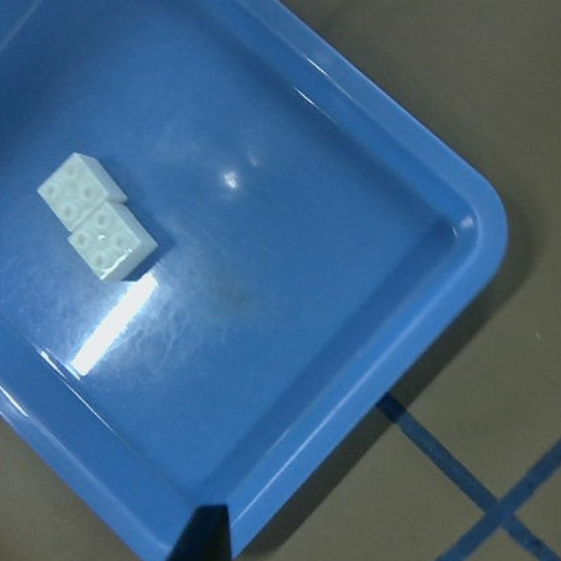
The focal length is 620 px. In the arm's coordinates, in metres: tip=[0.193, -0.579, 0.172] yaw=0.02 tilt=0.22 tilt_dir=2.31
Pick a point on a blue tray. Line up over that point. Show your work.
Blue tray: pixel (321, 229)
Going straight down, the gripper lands at: (442, 418)
Error right in the picture ≈ -0.063 m
Error up in the picture ≈ 0.102 m
Picture right, in the arm's axes = (cos(yaw), sin(yaw)) = (cos(0.02), sin(0.02)) = (1.000, 0.020)
Picture up, in the arm's axes = (-sin(yaw), cos(yaw)) = (-0.020, 1.000)
Move = error right × picture right + error up × picture up = -0.063 × (1.000, 0.020) + 0.102 × (-0.020, 1.000) = (-0.065, 0.101) m
New position = tip + move = (0.193, -0.579) + (-0.065, 0.101) = (0.128, -0.478) m
Length of the move = √((-0.065)² + 0.101²) = 0.120 m
Already lined up (within 0.02 m)? 0.120 ≥ 0.02, so no
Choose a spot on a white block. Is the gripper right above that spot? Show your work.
White block: pixel (110, 239)
Going straight down, the gripper lands at: (442, 418)
Error right in the picture ≈ -0.176 m
Error up in the picture ≈ 0.099 m
Picture right, in the arm's axes = (cos(yaw), sin(yaw)) = (cos(0.02), sin(0.02)) = (1.000, 0.020)
Picture up, in the arm's axes = (-sin(yaw), cos(yaw)) = (-0.020, 1.000)
Move = error right × picture right + error up × picture up = -0.176 × (1.000, 0.020) + 0.099 × (-0.020, 1.000) = (-0.178, 0.095) m
New position = tip + move = (0.193, -0.579) + (-0.178, 0.095) = (0.015, -0.484) m
Length of the move = √((-0.178)² + 0.095²) = 0.202 m
Lined up (within 0.02 m)? 0.202 ≥ 0.02, so no
